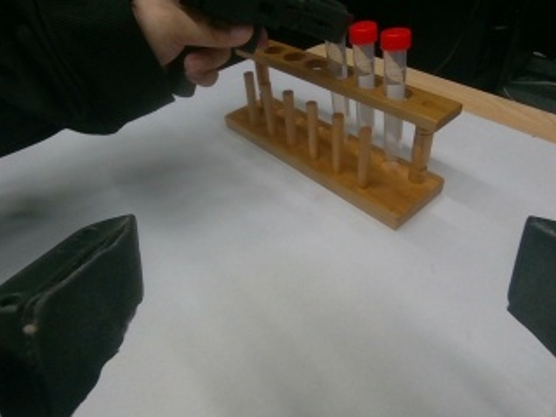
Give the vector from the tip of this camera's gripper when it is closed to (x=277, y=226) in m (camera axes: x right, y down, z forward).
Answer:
(-0.012, 0.009, 0.207)

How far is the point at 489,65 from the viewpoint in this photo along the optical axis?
1538 millimetres

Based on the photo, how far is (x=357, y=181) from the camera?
328mm

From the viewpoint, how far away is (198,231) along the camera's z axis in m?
0.32

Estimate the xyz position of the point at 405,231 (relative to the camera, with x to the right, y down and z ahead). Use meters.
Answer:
(0.103, 0.019, 0.301)

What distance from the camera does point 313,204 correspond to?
13.20 inches

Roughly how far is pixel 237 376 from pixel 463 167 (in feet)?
0.90

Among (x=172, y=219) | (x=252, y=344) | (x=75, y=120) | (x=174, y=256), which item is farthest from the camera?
(x=172, y=219)

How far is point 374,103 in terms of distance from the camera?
11.62 inches

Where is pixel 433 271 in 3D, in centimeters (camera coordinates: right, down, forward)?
(11.3, 4.6, 27.1)

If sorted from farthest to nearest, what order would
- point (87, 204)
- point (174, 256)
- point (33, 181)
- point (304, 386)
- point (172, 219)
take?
point (33, 181) → point (87, 204) → point (172, 219) → point (174, 256) → point (304, 386)

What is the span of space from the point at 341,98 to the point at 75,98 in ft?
0.68

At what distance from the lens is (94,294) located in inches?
2.78

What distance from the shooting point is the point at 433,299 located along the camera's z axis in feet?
0.84

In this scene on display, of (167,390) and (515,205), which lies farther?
(515,205)

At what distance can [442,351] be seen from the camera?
228mm

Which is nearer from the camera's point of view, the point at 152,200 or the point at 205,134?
the point at 152,200

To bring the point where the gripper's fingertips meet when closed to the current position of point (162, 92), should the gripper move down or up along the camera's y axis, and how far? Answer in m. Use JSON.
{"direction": "up", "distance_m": 0.093}

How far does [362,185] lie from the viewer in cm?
31.8

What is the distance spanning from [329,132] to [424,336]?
8.79 inches

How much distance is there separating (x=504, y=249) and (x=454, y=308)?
0.07 meters

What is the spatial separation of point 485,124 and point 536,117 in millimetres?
94

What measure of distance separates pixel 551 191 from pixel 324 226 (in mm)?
201

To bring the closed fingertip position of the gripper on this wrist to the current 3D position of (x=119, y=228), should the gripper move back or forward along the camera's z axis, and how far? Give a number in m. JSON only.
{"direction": "back", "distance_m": 0.031}

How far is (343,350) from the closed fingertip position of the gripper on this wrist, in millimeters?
151

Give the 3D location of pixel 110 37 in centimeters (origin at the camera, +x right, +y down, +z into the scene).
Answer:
(-11.0, -11.3, 24.9)

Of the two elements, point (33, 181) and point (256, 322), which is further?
point (33, 181)
